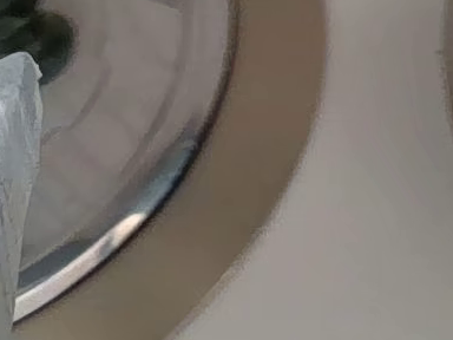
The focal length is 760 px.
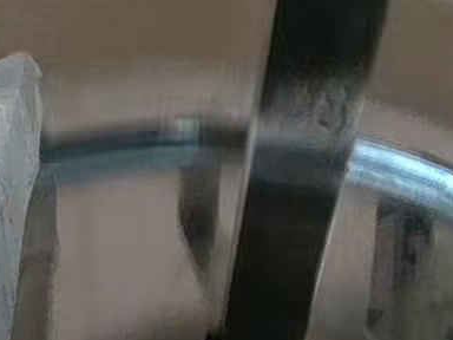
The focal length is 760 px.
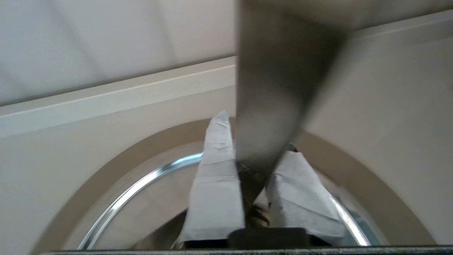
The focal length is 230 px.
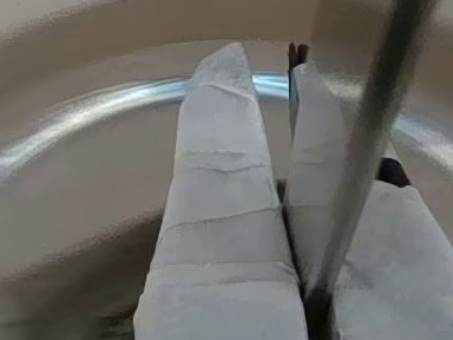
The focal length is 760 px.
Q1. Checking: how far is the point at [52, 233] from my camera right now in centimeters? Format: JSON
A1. {"value_cm": 23.4}

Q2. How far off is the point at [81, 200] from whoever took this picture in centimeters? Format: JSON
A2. {"value_cm": 23.9}

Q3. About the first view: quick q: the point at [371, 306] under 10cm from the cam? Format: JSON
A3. {"value": false}

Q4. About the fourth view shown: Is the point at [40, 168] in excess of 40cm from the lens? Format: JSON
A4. {"value": false}

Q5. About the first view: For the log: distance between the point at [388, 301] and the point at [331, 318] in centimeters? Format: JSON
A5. {"value_cm": 1.8}

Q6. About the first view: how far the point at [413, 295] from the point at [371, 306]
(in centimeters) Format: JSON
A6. {"value_cm": 1.3}

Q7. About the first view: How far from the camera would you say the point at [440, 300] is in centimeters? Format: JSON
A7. {"value_cm": 23.3}

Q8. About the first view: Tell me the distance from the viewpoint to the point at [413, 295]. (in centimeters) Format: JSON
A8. {"value_cm": 23.6}

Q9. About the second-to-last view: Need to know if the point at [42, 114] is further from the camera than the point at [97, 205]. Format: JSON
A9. {"value": true}

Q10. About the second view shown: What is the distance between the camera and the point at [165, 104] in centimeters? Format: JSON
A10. {"value_cm": 14.3}

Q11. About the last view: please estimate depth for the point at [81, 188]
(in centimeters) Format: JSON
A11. {"value_cm": 24.0}

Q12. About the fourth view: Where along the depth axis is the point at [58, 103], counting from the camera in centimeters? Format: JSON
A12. {"value_cm": 24.5}

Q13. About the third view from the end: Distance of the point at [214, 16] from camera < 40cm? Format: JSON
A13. {"value": true}

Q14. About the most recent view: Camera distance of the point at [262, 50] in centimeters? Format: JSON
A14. {"value_cm": 25.8}

